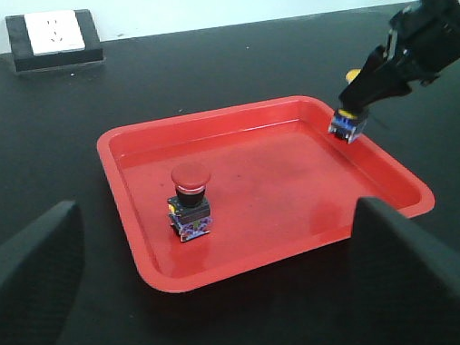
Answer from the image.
**Question:** Measure the sideways offset of the red tray at (288, 182) from the jaws. In metres, please. Just the number. Use signs: + is left.
**Answer:** -0.086

**Question:** In the approach direction, what's the distance between the fingertips and the red tray at (288, 182)? In metres, please. Just the number.
**Answer:** 0.372

